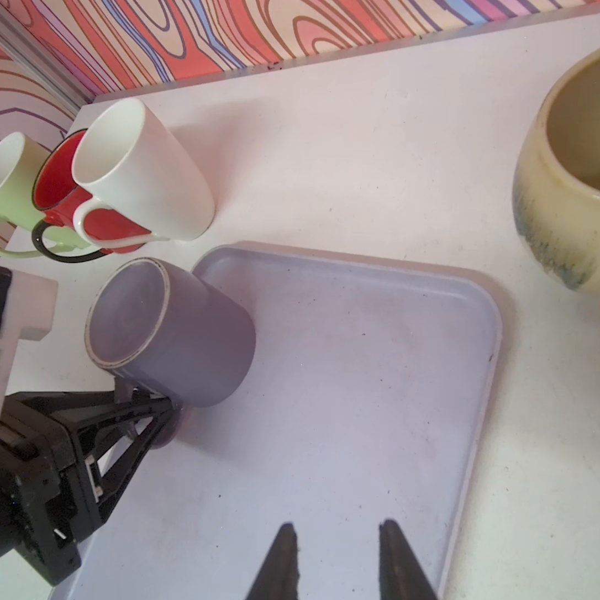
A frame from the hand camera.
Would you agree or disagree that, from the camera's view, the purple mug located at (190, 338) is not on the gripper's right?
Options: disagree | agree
agree
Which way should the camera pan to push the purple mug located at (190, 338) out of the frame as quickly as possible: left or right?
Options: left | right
right
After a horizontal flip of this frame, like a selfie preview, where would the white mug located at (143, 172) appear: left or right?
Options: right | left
right
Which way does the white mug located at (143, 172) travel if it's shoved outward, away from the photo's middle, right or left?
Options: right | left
left
